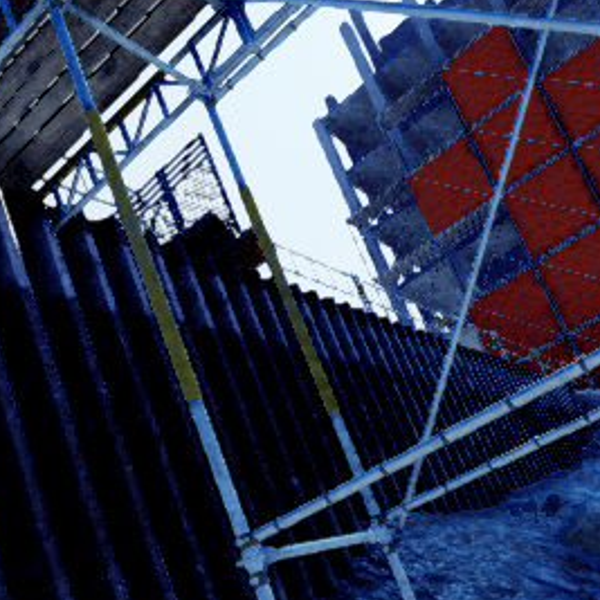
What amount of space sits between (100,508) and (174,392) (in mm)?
1814

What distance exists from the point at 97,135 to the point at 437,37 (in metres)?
42.8

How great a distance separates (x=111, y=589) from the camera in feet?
18.3

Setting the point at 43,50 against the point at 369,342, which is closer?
the point at 43,50

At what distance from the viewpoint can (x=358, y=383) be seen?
11.4 meters

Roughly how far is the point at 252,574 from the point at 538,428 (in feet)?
53.6

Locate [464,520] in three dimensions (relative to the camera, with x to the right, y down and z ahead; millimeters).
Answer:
(2601, 3475, 10713)

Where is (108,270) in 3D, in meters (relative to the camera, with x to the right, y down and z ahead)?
(-2.02, -0.22, 8.23)

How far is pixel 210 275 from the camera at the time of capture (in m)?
9.61

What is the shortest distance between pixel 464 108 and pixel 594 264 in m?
11.0

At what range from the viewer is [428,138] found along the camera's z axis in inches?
1775

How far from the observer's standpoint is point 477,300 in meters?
36.7

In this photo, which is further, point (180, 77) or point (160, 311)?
point (180, 77)

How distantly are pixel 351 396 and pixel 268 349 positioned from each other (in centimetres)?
194

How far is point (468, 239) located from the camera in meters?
40.1

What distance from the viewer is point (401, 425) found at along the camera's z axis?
1161 cm

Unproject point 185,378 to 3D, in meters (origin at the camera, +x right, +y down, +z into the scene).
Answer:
(-0.64, 0.48, 4.17)

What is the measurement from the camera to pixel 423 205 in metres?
39.6

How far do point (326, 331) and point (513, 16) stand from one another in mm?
8267

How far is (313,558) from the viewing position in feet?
26.0

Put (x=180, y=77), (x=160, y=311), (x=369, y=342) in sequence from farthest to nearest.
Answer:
(x=369, y=342)
(x=180, y=77)
(x=160, y=311)

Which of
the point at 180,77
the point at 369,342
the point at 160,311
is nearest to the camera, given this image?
the point at 160,311
